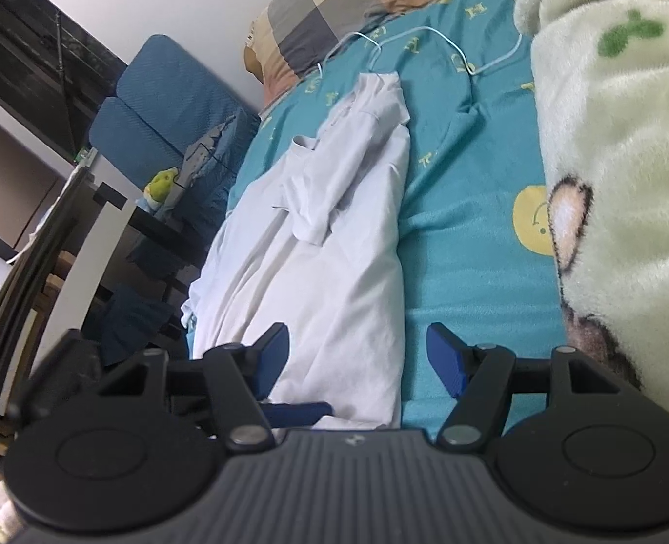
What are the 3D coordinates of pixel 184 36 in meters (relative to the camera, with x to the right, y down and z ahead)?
(-0.616, -0.914, 1.125)

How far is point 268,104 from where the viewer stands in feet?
3.35

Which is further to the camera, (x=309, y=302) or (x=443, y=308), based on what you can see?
(x=309, y=302)

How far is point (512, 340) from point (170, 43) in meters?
1.53

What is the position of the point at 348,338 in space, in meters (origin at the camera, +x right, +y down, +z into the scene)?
(0.011, 0.056, 0.302)

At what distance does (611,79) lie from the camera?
11.4cm

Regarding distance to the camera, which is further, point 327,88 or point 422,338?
point 327,88

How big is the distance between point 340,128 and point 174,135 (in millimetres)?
1219

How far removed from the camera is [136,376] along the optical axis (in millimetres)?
79

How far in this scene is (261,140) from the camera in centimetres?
84.8

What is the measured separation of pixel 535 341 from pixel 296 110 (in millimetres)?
752

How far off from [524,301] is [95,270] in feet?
3.02

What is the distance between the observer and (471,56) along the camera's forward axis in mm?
453

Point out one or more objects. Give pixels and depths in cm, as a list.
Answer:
- white shirt (330,243): 39.9 cm
- pillow (350,4): 78.6 cm

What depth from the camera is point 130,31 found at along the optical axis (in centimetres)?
108.3

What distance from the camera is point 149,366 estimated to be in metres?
0.08

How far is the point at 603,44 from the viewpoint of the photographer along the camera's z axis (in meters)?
0.12

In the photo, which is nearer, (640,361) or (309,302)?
(640,361)
